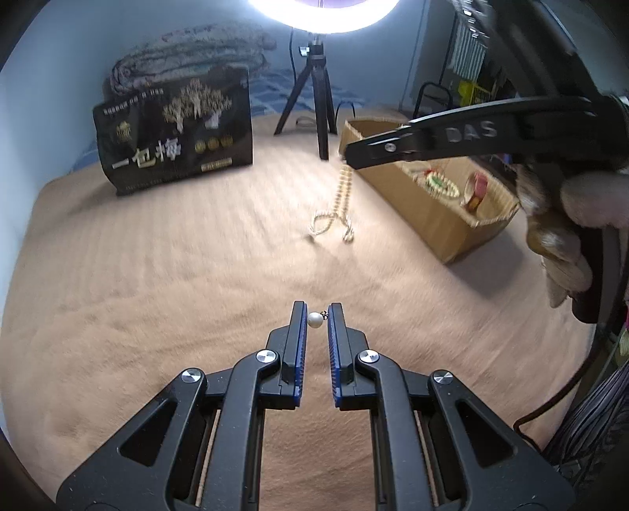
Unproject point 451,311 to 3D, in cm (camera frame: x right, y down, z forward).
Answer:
(13.3, 6.2, 20.5)

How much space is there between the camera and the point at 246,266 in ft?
0.72

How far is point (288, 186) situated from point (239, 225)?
92 mm

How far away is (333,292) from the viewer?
0.21 meters

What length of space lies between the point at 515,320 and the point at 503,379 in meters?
0.08

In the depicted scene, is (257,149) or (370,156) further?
(257,149)

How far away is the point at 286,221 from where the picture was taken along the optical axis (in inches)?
10.47

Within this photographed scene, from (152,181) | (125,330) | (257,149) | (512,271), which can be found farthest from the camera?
(257,149)

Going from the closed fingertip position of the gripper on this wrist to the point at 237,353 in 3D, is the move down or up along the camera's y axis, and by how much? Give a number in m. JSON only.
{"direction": "down", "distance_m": 0.046}

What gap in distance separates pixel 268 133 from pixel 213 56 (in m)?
0.72

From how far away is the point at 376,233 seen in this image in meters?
0.27

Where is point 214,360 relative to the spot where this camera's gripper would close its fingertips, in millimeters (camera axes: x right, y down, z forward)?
(-77, 51, 28)

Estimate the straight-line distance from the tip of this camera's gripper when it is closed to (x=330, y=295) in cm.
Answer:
7.9

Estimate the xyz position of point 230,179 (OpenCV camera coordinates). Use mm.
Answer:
(-117, -95, 313)

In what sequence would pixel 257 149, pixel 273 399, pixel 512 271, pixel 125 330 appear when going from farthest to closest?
pixel 257 149, pixel 512 271, pixel 125 330, pixel 273 399

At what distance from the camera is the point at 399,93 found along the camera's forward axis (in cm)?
177.9

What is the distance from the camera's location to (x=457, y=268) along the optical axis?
0.796ft

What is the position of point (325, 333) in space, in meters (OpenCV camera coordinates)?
(0.008, 0.068, 0.184)

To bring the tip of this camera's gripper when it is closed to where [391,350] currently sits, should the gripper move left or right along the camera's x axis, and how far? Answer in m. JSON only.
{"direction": "right", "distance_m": 0.062}

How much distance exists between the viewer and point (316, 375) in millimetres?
162

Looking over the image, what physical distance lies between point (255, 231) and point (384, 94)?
6.916 feet

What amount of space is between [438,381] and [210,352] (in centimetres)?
16.2

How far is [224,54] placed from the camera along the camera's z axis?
723mm

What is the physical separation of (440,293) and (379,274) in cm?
6.8

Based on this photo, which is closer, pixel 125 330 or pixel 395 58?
pixel 125 330

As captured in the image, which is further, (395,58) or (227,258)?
(395,58)

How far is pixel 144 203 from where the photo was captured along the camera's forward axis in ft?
0.87
